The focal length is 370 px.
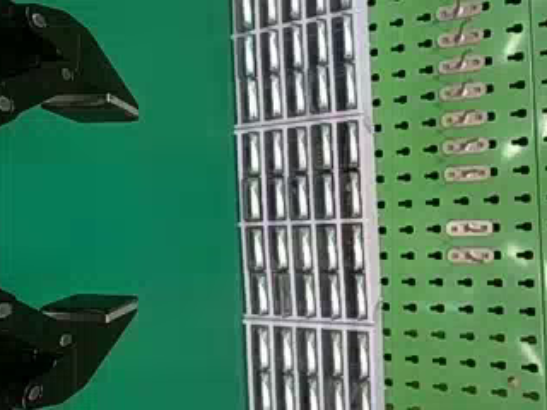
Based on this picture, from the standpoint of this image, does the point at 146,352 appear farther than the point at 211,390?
No

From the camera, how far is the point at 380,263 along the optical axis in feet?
2.322

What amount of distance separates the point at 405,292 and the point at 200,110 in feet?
1.625

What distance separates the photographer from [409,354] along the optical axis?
0.689 m

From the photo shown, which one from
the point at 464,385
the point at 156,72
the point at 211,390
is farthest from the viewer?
the point at 464,385

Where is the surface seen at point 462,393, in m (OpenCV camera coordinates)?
(0.350, 0.351, 0.654)

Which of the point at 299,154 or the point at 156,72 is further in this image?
the point at 299,154

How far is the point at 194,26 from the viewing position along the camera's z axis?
54.9cm

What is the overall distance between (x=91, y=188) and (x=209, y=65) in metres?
0.304

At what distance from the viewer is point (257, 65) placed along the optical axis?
63.4cm

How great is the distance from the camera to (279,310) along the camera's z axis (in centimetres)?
62.9

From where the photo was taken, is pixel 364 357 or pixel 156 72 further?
pixel 364 357

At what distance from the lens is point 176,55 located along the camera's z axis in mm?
508

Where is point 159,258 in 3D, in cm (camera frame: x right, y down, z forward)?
(-13.8, 6.6, 45.9)

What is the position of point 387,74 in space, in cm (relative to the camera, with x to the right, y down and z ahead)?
(22.0, -25.4, 70.2)

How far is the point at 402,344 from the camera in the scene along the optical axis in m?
0.694

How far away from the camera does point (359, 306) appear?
0.576 metres

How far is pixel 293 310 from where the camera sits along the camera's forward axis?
0.614 m

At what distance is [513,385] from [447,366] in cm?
11.3

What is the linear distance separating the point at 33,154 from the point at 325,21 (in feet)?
1.541

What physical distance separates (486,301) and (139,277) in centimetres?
58.4

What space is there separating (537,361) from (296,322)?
0.430 meters

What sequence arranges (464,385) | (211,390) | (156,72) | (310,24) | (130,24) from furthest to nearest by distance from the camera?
(464,385)
(310,24)
(211,390)
(156,72)
(130,24)
